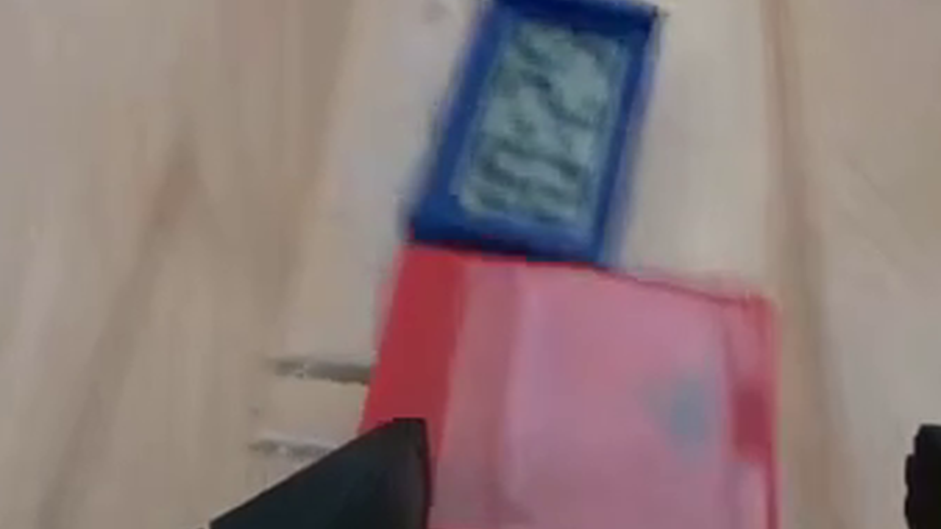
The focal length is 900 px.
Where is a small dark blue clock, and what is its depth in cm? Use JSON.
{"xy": [535, 137], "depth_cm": 15.2}
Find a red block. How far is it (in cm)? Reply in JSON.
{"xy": [586, 377], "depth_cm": 11.9}
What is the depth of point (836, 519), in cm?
13.9
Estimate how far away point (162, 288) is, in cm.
14.1
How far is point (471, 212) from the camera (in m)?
0.14
